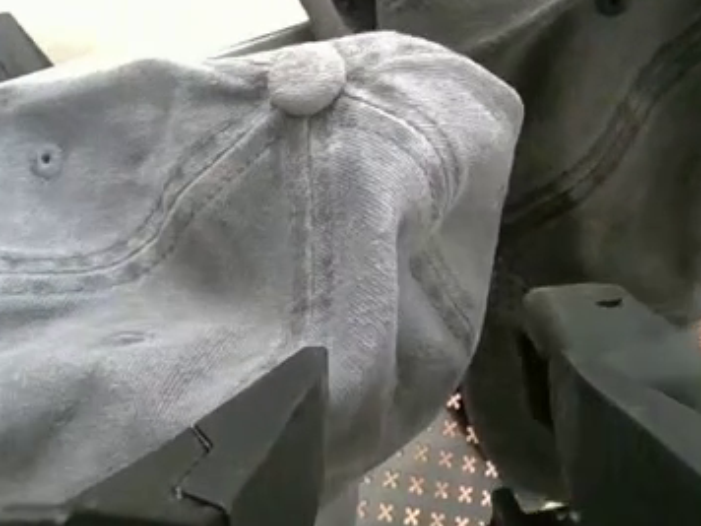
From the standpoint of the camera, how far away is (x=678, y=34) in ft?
0.59

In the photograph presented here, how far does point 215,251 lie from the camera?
0.13 metres

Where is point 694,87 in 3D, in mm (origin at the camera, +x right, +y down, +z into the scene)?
(102, -52, 183)

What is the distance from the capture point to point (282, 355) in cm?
12.0

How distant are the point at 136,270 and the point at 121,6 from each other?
1290mm

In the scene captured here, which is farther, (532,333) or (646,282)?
(646,282)

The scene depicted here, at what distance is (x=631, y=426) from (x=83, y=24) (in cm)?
133.6

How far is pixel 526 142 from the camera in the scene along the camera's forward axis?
0.651ft

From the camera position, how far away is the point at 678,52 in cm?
18.1

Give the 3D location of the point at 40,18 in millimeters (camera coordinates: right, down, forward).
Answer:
(-556, -439, 1177)

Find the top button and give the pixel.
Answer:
(304, 77)

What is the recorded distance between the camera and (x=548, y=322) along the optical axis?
12.7 cm

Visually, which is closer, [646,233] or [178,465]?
[178,465]

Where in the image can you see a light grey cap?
(127, 251)

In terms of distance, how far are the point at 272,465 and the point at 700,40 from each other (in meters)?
0.18

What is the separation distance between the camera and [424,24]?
0.19 meters

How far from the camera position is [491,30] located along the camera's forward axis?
186 mm

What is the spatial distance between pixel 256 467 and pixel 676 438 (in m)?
0.05

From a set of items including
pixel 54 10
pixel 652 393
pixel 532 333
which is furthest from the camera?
pixel 54 10
